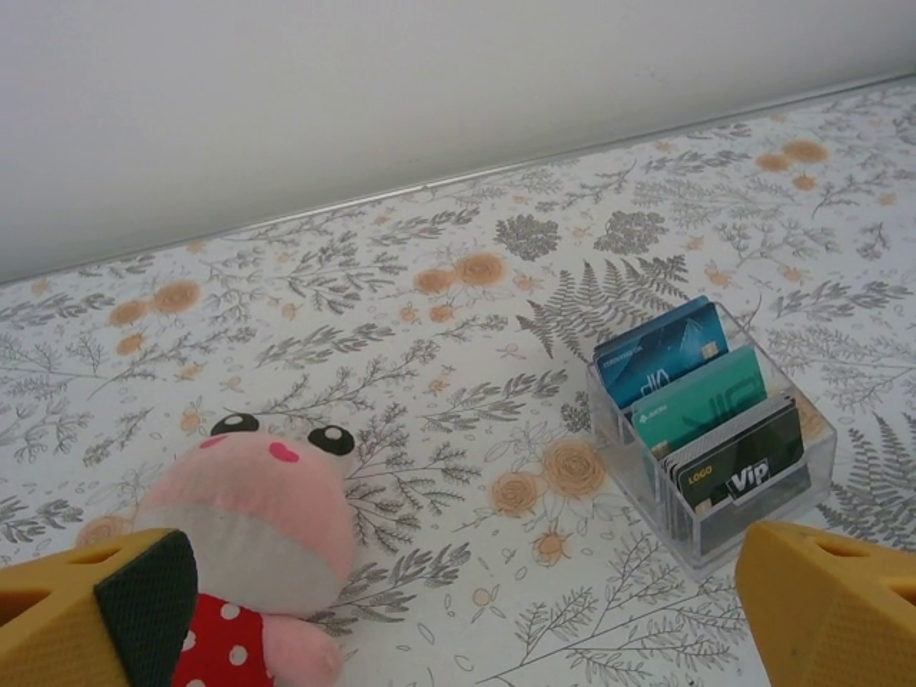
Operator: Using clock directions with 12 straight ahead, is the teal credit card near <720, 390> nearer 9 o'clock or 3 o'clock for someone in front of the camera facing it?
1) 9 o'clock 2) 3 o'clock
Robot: 1)
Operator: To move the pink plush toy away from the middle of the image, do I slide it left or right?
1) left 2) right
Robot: 1)
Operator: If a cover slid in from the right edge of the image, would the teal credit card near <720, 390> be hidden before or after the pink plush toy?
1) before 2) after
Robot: 1)
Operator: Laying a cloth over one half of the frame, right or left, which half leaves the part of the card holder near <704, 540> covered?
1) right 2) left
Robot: 1)
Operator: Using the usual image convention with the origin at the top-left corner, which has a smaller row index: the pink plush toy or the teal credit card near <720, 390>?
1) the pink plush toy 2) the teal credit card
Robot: 2)
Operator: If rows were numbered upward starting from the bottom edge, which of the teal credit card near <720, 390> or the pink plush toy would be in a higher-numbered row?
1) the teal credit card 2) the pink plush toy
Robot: 1)
